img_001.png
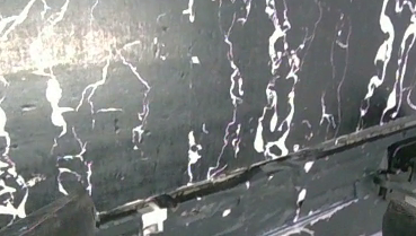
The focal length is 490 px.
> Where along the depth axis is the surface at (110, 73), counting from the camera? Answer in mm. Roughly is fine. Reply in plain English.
Looks like 305 millimeters.
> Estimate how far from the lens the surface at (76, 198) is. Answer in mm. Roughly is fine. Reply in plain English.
I'd say 136 millimeters.
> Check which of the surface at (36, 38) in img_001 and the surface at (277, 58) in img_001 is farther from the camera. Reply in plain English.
the surface at (277, 58) in img_001
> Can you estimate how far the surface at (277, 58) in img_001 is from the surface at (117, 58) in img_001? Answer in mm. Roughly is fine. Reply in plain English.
Close to 134 millimeters.
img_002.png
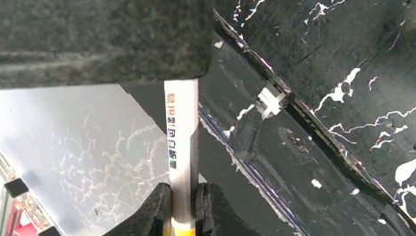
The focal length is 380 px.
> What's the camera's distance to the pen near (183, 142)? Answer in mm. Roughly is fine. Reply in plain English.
Depth: 125 millimeters.
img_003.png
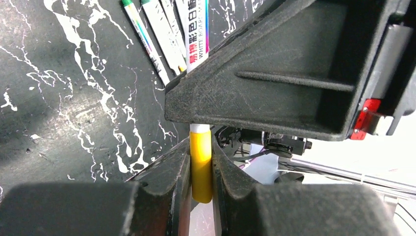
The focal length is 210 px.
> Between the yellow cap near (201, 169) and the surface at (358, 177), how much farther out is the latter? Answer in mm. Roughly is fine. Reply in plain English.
Roughly 511 millimeters farther from the camera.
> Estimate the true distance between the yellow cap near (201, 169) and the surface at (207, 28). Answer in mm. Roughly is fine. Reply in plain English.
roughly 69 millimeters
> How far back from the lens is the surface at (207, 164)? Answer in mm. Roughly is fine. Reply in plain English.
I'd estimate 111 millimeters.
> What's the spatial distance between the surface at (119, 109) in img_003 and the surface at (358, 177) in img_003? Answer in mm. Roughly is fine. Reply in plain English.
About 695 millimeters.
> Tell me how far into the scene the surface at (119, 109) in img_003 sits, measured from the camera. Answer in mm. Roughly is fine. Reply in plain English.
249 millimeters or so.
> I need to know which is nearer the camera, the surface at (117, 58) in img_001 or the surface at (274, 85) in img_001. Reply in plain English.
The surface at (117, 58) in img_001, I think.
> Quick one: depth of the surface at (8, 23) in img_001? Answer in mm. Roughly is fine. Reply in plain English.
Roughly 263 millimeters from the viewpoint.
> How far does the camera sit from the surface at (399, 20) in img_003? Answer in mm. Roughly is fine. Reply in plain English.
It's about 80 millimeters away.
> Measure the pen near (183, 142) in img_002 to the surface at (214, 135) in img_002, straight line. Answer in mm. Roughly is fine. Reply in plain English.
204 millimeters
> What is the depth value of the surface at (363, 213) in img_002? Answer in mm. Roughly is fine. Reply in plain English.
I'd say 266 millimeters.
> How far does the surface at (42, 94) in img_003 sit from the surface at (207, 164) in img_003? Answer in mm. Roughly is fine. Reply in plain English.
Close to 172 millimeters.
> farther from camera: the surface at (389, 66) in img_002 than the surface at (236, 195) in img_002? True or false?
False.
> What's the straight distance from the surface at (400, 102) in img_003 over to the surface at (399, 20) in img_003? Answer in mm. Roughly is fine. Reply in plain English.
I'd say 32 millimeters.
